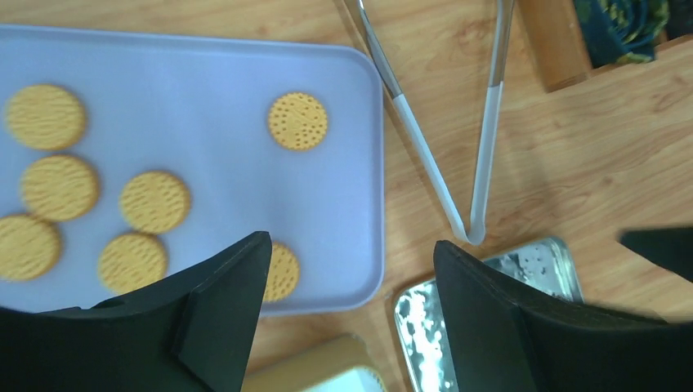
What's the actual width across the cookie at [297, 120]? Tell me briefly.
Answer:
roughly 5cm
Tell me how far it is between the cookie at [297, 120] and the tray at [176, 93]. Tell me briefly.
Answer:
Best guess: 10cm.
